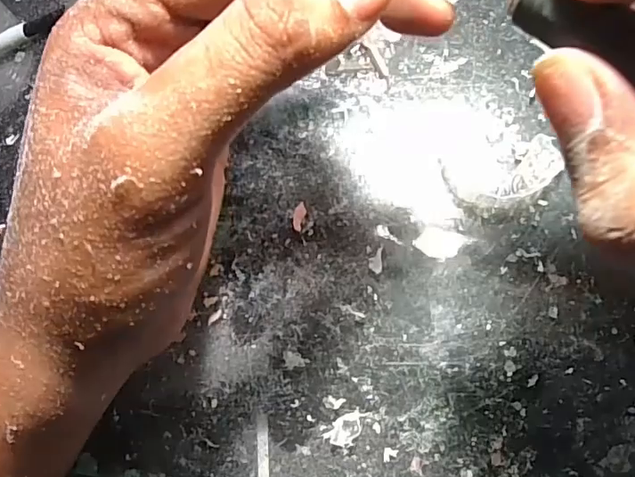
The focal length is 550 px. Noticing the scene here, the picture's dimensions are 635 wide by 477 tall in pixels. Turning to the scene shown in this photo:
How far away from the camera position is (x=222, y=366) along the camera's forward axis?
20.3 cm

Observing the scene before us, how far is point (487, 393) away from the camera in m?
0.19

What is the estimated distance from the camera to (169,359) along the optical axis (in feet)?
0.68

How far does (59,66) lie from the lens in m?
0.11

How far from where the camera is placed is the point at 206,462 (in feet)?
0.64

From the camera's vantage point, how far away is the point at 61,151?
0.10 m

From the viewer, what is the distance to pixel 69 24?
0.11 metres
